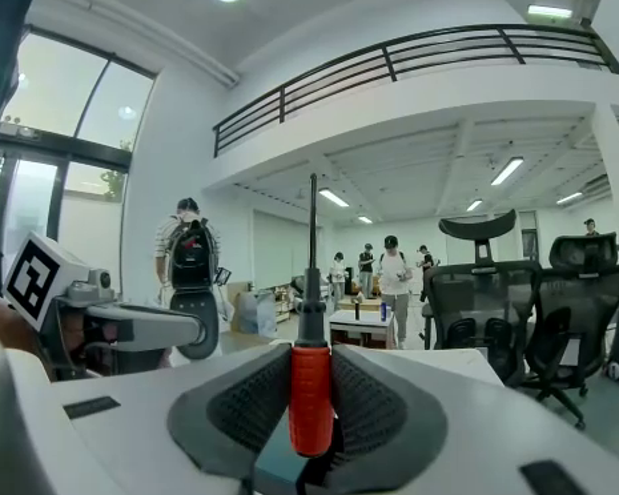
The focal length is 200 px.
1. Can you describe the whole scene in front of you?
A red-handled tool with a thin dark shaft is held upright between dark gripper fingers over a white surface. Behind it is a bright, high-ceilinged room with a railed upper level, black mesh office chairs on the right and large windows on the left. Several people are standing around, including one with their back turned who wears a dark backpack.
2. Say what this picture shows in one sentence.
A gripper holds a screwdriver with a red handle upright above a white table, with several people standing in a large white room behind it.
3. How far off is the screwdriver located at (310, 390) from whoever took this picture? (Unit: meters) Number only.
0.09
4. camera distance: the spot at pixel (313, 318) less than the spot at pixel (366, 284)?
Yes
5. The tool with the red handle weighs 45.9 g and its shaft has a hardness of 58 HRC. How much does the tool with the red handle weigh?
It weighs 45.9 g.
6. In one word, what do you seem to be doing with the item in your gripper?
Holding
